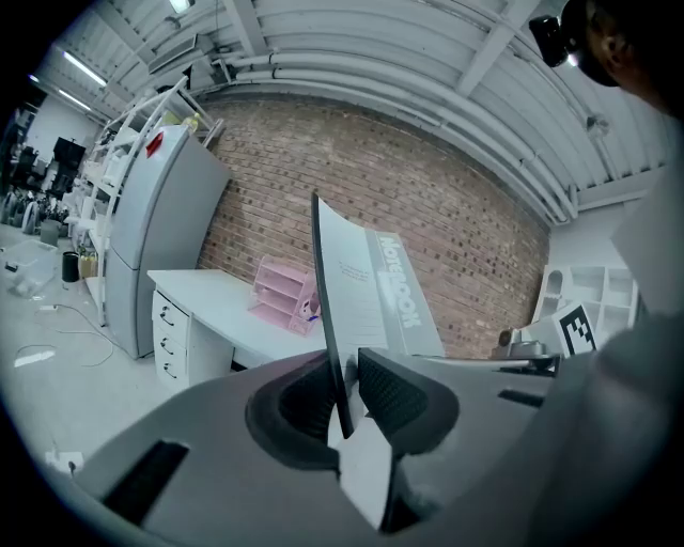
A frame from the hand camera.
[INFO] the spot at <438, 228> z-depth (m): 1.078
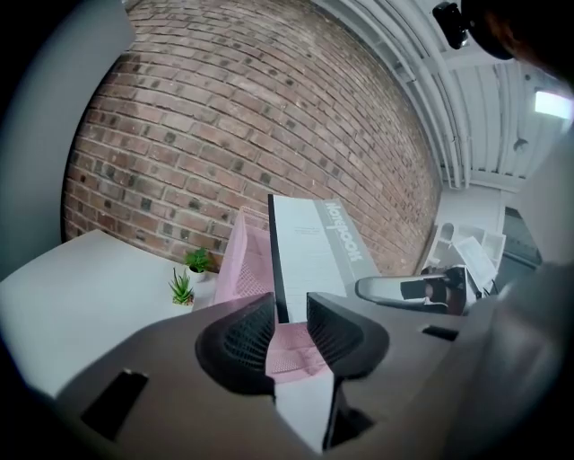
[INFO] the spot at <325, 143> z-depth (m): 0.508
